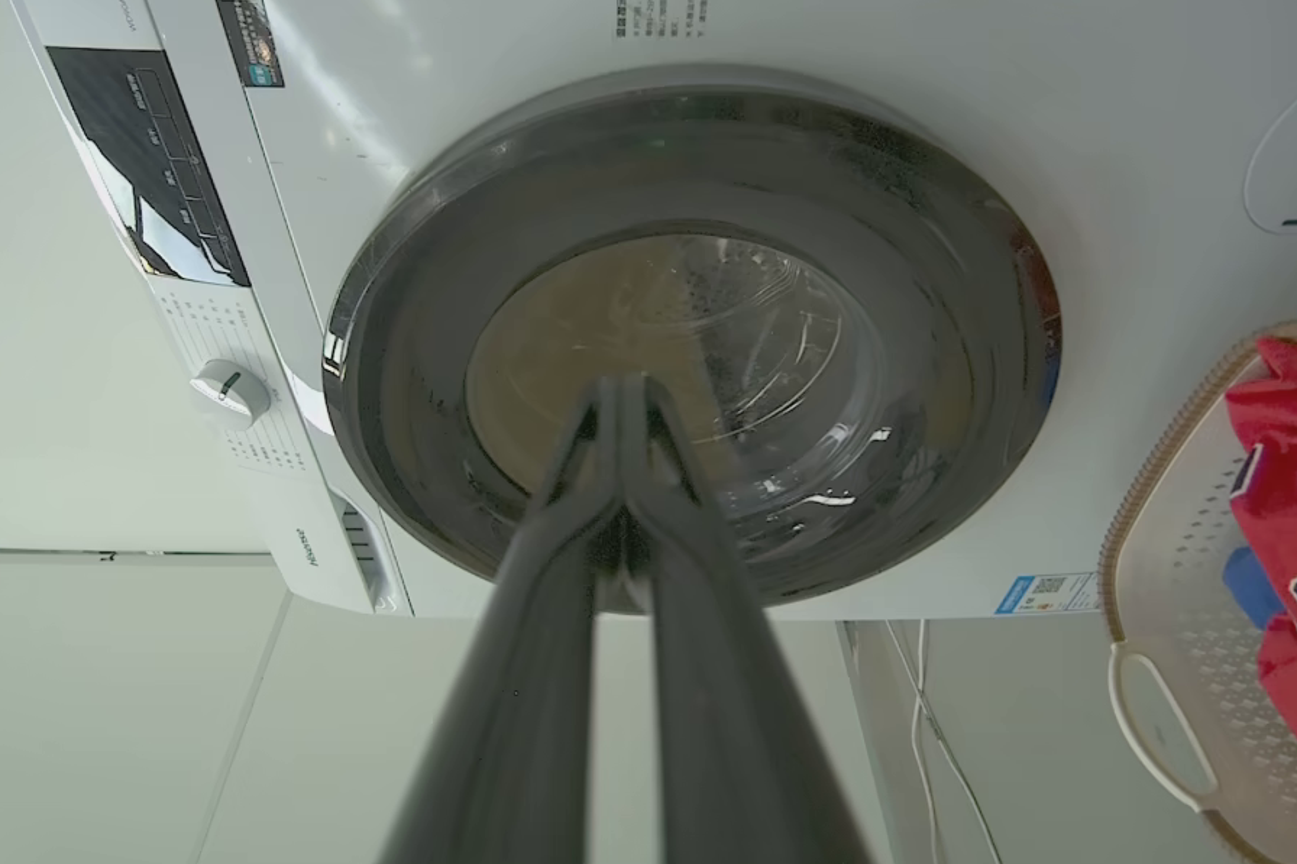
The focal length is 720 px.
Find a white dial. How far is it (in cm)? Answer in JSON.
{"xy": [235, 398], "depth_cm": 53.4}
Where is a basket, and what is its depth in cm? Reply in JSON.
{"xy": [1187, 637], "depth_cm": 51.2}
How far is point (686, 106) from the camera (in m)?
0.34
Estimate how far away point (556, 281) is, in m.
0.47
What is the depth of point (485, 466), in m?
0.56
